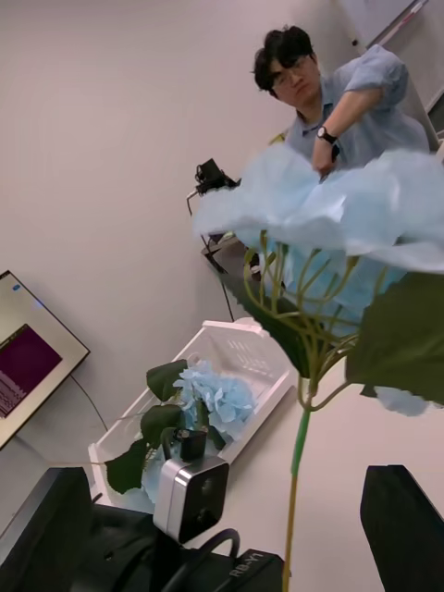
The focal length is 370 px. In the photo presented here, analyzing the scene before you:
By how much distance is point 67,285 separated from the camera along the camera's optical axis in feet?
6.816

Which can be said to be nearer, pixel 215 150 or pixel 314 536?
pixel 314 536

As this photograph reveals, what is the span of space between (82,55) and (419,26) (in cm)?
260.3

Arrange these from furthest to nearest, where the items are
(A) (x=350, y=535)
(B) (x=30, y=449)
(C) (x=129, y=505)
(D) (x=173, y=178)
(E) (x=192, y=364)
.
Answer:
(D) (x=173, y=178), (B) (x=30, y=449), (E) (x=192, y=364), (C) (x=129, y=505), (A) (x=350, y=535)

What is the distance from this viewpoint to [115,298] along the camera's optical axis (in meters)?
2.216

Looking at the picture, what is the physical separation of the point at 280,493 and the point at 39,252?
1924 millimetres

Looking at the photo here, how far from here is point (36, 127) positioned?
6.540ft

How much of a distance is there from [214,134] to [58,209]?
1.167 m

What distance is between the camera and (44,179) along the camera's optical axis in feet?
6.614

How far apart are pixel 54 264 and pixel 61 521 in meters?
2.155

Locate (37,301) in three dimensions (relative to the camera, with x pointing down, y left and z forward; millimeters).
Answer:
(20, 926, 1864)

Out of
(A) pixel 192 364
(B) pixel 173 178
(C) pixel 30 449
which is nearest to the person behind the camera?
(A) pixel 192 364

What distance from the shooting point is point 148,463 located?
55.3 cm

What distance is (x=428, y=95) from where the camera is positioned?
9.674 ft

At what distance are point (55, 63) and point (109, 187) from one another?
28.72 inches

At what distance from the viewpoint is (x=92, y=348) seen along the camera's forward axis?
2.148m

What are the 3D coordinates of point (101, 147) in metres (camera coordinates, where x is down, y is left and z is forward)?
(-0.897, 0.694, 2.165)

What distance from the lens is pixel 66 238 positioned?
2.072 meters

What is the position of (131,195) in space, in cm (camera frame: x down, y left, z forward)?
(-63.2, 53.1, 225.8)

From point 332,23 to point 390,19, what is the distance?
0.435 metres

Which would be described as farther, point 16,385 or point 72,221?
point 72,221

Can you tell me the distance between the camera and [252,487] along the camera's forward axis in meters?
0.526

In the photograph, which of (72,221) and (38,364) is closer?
(38,364)
